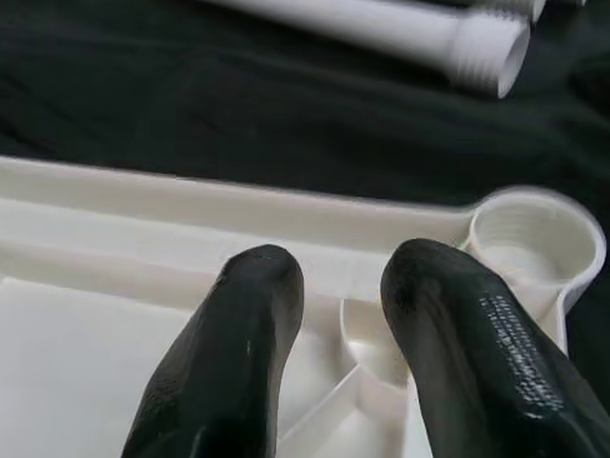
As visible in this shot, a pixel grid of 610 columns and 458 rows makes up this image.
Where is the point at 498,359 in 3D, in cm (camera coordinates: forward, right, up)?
(6.1, 2.3, -1.6)

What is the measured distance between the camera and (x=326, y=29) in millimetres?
404

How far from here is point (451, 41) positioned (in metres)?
0.355

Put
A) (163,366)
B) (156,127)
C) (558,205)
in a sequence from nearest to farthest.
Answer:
(163,366) → (558,205) → (156,127)

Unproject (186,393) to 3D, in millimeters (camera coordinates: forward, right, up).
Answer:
(59, -14, -19)

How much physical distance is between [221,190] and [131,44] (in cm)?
26.0

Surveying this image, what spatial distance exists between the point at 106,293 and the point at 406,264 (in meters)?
0.183

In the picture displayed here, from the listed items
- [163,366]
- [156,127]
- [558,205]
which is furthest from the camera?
[156,127]

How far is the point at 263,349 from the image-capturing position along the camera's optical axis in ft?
0.218

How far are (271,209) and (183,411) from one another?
174 mm

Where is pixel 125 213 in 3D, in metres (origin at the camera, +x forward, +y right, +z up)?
(0.254, -0.090, 0.008)

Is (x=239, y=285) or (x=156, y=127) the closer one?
(x=239, y=285)

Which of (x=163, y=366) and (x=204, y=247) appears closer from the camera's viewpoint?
(x=163, y=366)

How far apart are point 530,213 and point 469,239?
0.113 ft

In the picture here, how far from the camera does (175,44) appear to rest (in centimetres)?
42.2

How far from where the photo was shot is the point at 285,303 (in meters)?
0.085

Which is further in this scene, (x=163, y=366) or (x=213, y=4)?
(x=213, y=4)

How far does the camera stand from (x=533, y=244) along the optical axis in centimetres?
21.5

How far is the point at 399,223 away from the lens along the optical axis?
0.694ft

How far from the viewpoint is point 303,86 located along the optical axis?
372 millimetres

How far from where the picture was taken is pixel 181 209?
0.799 feet

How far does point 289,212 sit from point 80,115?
0.728ft

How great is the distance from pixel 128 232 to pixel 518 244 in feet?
0.595
